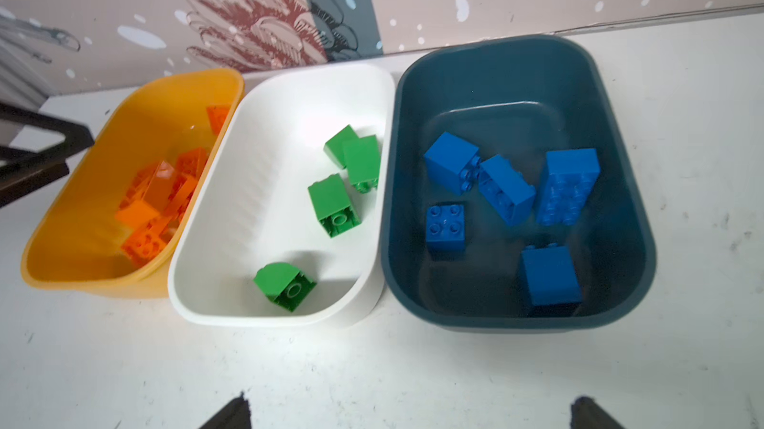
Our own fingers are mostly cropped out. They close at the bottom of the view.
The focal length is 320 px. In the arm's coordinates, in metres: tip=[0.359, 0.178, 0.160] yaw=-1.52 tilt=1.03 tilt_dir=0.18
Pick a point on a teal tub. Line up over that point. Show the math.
Teal tub: pixel (500, 61)
Spot straight below the gripper: (455, 427)
Error right in the image ≈ 0.070 m
Error up in the image ≈ 0.277 m
Image right, in the arm's axes = (cos(yaw), sin(yaw)) = (cos(-1.52), sin(-1.52)) = (0.051, -0.999)
Image up, in the arm's axes = (-sin(yaw), cos(yaw)) = (0.999, 0.051)
Move = error right * image right + error up * image up = 0.070 * (0.051, -0.999) + 0.277 * (0.999, 0.051) = (0.280, -0.056) m
New position = tip + move = (0.359, 0.178) + (0.280, -0.056) = (0.639, 0.122) m
Length of the move = sqrt(0.280^2 + (-0.056)^2) = 0.286 m
Lined up before the move (within 0.02 m)? 0.286 >= 0.02, so no
